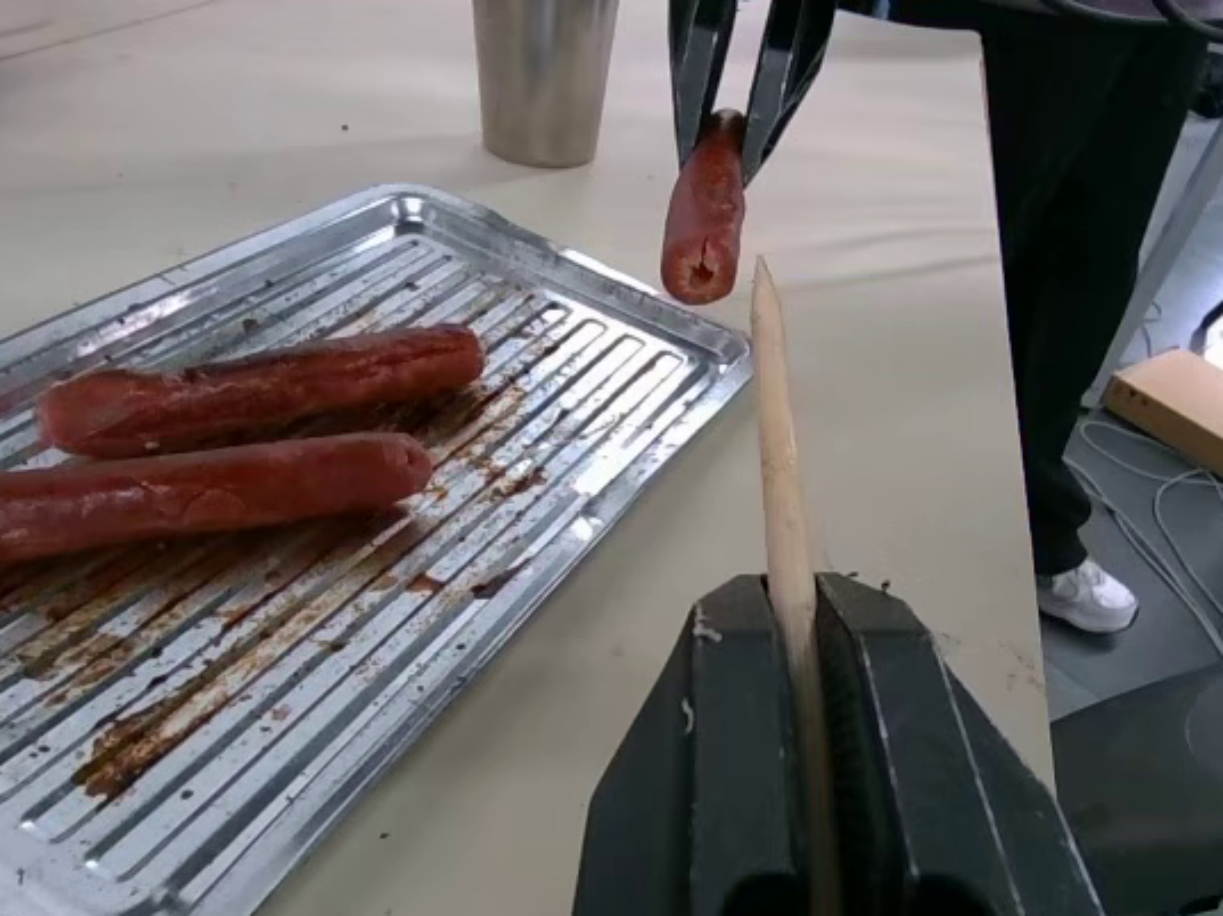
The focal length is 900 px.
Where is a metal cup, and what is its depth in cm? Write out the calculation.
Pixel: (545, 76)
Edges: (479, 84), (604, 84)
Size in the image = 604 - 479 = 125 px
Physical size: about 5.0 cm
Distance from the camera = focal length * physical size / size in the image = 900 * 5.0 / 125 = 36.0 cm
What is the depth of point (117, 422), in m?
0.186
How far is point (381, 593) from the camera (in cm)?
18.0
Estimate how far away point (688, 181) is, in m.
0.206
